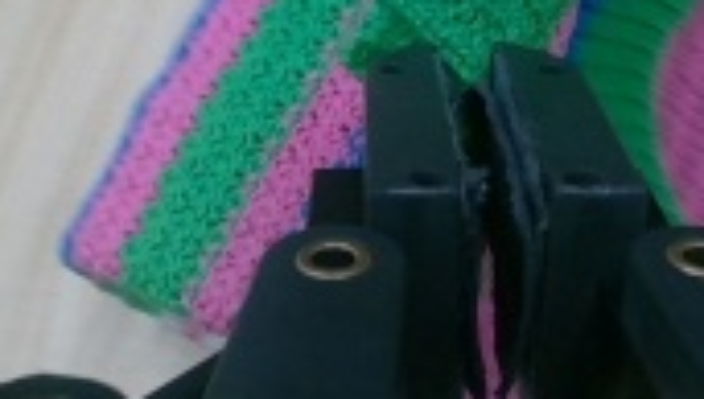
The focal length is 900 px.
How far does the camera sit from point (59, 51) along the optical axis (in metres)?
0.228

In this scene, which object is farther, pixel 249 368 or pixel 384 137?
pixel 384 137

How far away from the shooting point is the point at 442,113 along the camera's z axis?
0.091m

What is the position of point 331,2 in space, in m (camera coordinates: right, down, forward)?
(-0.004, -0.037, 0.167)

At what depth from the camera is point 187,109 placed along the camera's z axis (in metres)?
0.166

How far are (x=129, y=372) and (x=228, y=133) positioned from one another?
0.184 feet

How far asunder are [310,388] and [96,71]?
177 mm

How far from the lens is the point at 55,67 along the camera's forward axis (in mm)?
227

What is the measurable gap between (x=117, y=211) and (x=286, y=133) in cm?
3.3

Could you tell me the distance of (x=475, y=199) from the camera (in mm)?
91

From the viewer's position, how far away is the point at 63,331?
19.4cm

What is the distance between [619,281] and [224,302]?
3.11 inches

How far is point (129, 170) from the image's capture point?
0.165 metres

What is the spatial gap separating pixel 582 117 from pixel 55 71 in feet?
0.563

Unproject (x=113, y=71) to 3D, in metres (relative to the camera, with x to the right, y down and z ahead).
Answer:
(-0.058, -0.031, 0.220)

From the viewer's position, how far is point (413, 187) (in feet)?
0.257

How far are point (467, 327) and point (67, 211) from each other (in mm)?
143

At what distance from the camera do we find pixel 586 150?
8.1 cm

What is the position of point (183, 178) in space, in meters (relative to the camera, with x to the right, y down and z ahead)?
(-0.030, -0.004, 0.161)
